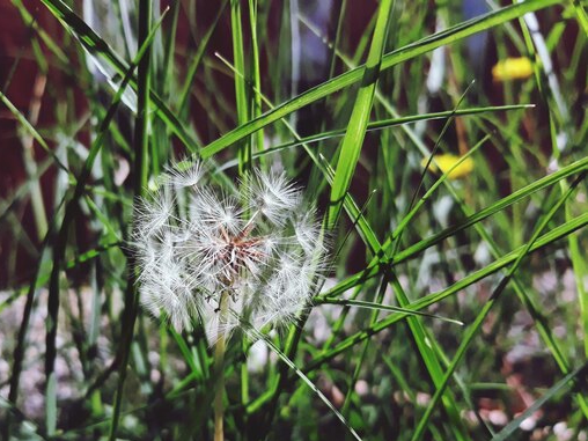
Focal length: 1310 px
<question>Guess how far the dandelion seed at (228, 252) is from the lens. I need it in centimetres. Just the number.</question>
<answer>33.9</answer>
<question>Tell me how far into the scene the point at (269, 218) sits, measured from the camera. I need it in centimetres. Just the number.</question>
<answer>35.6</answer>
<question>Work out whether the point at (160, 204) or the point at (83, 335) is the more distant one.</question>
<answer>point at (83, 335)</answer>
